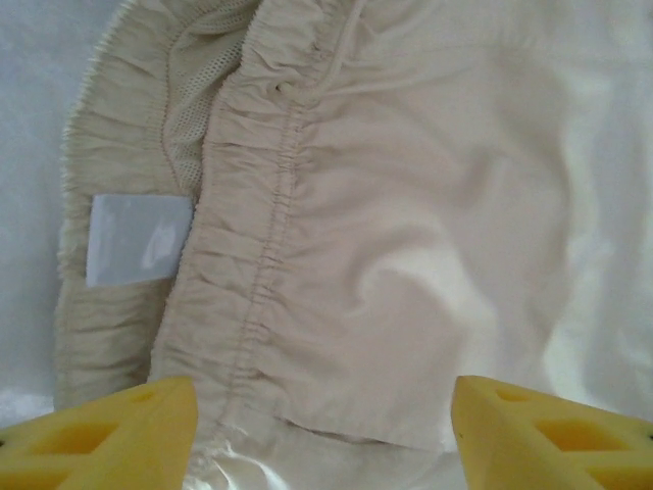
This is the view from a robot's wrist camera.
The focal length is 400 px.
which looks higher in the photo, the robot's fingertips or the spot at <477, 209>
The spot at <477, 209>.
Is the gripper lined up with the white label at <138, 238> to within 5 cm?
No.
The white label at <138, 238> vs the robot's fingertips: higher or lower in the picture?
Higher.
